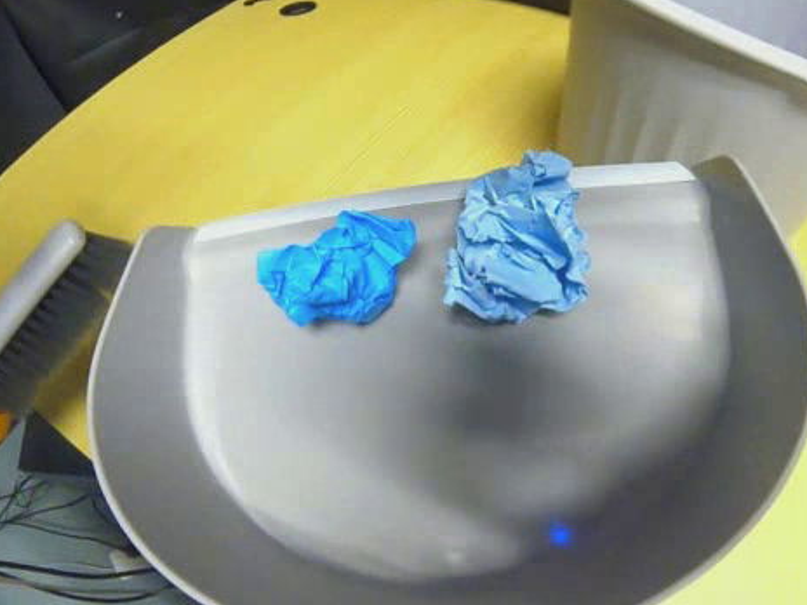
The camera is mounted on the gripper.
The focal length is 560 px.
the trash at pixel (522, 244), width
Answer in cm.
Around 3.8 cm
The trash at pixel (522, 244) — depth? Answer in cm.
Around 15.9 cm
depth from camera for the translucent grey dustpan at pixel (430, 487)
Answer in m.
Around 0.153 m
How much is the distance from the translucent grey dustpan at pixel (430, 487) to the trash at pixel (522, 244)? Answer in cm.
Around 8.5 cm
